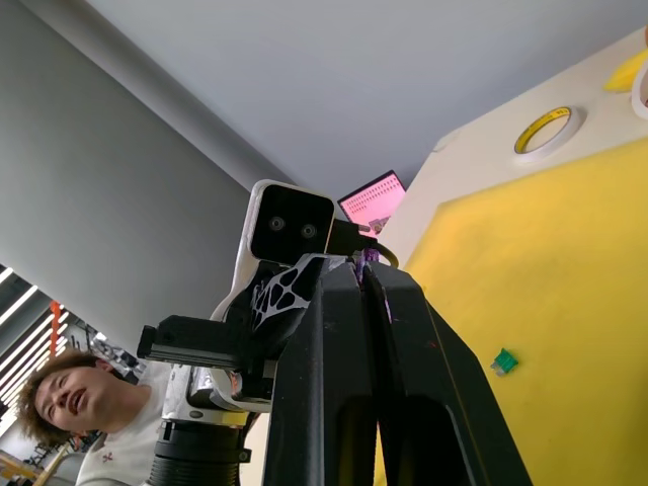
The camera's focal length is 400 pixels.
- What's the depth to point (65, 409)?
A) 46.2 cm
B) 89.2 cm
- B)
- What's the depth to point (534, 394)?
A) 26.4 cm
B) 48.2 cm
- A)
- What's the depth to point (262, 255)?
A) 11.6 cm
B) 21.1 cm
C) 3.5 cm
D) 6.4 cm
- B)
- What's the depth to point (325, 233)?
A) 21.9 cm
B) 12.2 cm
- A)
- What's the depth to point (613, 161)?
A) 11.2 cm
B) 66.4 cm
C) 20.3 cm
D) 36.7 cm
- D)
